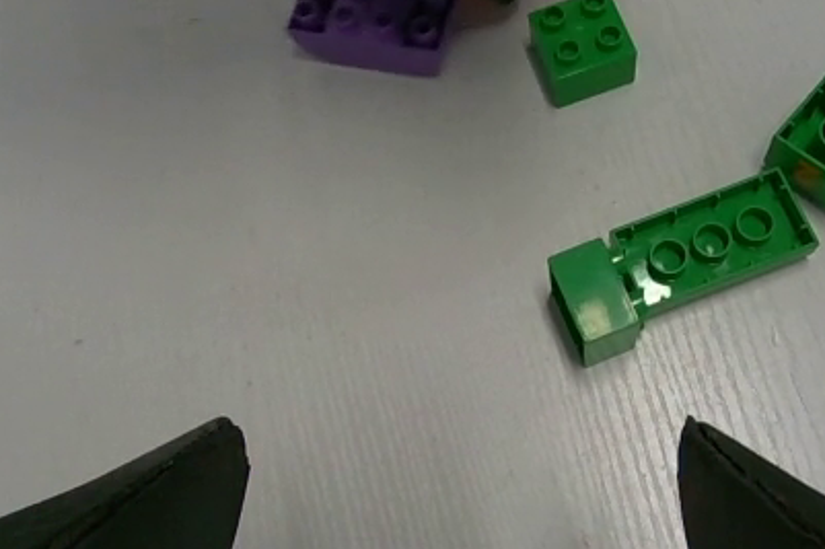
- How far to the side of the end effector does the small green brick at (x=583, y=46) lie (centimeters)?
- Should be 3.8 centimeters right.
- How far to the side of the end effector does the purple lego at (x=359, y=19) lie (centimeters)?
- Should be 4.7 centimeters left.
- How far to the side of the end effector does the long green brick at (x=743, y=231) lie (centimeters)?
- Should be 9.1 centimeters right.
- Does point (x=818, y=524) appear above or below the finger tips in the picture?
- Point (x=818, y=524) appears below the finger tips in the picture.
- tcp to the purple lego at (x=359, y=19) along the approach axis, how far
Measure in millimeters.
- 211 millimeters.
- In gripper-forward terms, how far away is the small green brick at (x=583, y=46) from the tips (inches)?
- 7.6 inches or so.
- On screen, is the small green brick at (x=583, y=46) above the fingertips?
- Yes.
